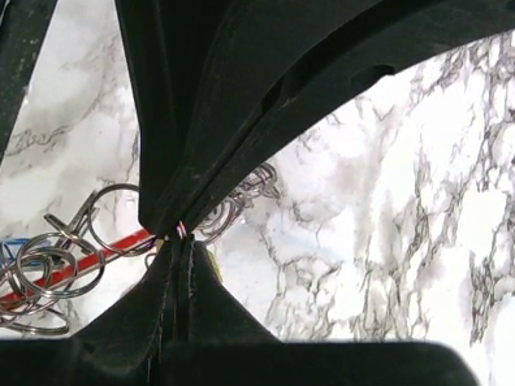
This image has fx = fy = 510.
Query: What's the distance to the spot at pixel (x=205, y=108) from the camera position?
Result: 10 centimeters
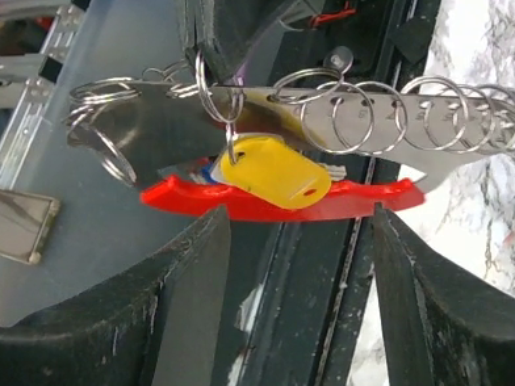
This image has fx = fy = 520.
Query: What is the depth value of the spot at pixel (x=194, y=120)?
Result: 16 centimeters
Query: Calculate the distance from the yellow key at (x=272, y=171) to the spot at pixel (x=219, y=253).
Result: 3 centimeters
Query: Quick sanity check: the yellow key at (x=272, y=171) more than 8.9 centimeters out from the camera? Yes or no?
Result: yes
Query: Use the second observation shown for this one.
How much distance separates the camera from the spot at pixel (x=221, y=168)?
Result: 16 centimeters
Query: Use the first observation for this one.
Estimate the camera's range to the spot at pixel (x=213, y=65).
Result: 9 centimeters
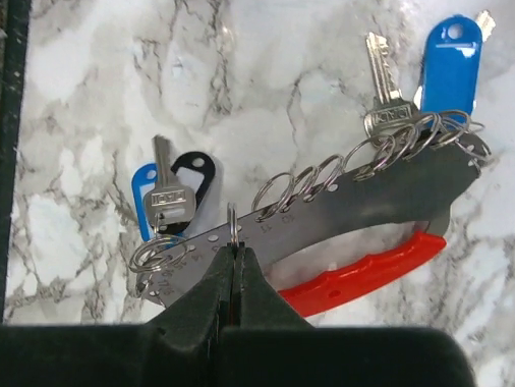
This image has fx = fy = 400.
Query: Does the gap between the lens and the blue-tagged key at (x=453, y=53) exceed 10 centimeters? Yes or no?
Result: yes
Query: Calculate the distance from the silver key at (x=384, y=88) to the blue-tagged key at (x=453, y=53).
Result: 3 centimeters
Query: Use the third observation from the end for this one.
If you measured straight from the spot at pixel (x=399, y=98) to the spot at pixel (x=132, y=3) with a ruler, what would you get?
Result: 32 centimeters
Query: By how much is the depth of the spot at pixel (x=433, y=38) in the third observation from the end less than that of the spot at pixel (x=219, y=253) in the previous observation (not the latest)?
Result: 5 centimeters
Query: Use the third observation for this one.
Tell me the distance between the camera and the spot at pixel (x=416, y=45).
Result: 18 centimeters
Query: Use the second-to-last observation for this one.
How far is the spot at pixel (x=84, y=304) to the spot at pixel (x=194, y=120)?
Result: 8 centimeters
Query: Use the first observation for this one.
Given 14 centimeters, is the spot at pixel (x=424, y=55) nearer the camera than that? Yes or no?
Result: yes
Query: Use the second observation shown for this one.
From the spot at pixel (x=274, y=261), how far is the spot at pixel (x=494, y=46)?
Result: 25 centimeters
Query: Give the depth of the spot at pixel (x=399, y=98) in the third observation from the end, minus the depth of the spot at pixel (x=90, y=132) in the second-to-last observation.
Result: 25 centimeters
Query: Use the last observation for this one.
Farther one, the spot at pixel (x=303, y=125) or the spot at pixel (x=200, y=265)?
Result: the spot at pixel (x=303, y=125)
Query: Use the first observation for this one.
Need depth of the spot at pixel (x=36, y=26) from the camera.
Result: 32 centimeters
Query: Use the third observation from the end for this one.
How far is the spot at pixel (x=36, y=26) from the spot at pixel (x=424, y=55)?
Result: 30 centimeters
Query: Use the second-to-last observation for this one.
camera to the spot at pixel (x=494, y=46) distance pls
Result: 37 centimeters
